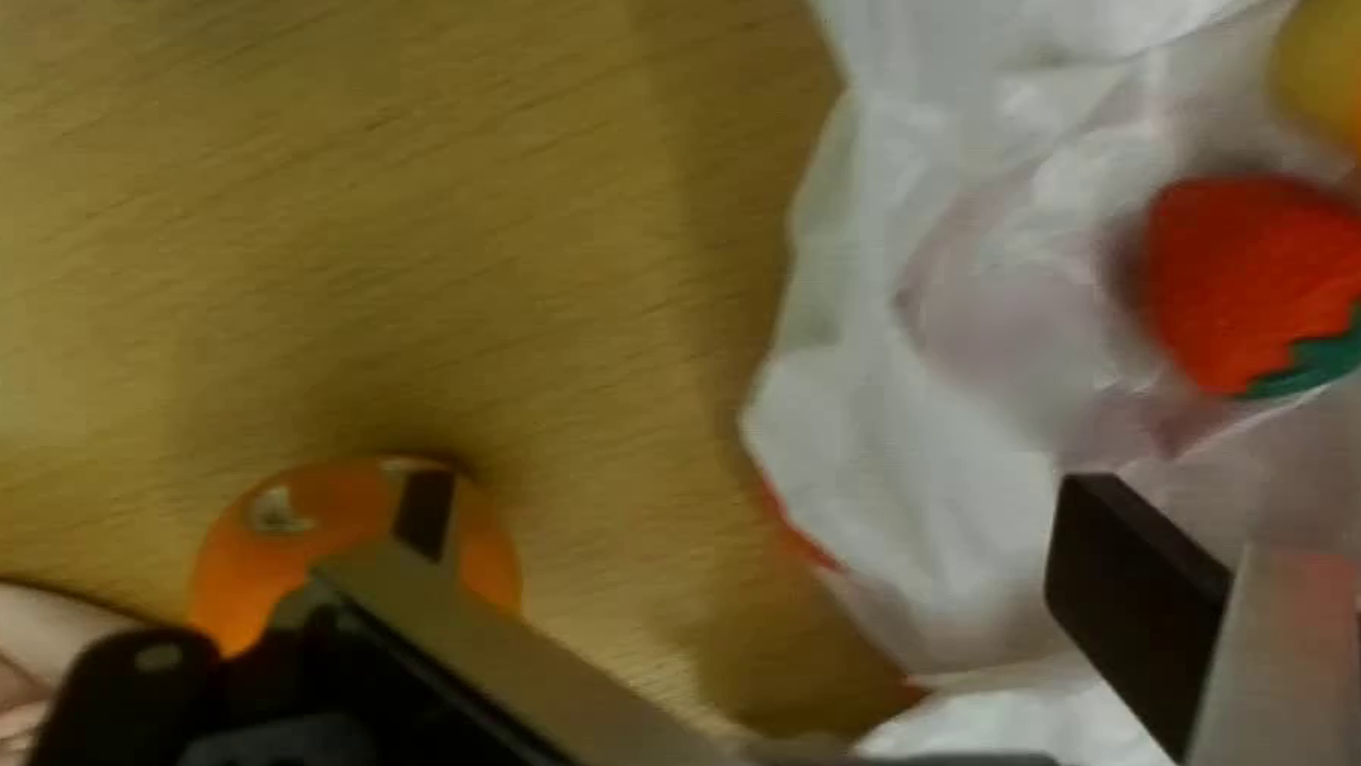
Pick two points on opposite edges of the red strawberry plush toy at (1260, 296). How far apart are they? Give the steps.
Real span ≈ 4.8 cm
Opposite edges: (1219, 398), (1307, 183)
Apparent span = sqrt((1307 - 1219)^2 + (398 - 183)^2) = 232 px
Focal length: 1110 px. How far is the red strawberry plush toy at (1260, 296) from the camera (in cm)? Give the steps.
Depth = focal length * real span / apparent span = 1110 * 4.8 / 232 = 23.0 cm
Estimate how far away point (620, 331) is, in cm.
27.3
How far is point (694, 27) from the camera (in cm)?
24.3
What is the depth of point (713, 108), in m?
0.250
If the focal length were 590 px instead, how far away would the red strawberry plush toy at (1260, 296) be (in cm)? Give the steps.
Depth = focal length * real span / apparent span = 590 * 4.8 / 232 = 12.2 cm
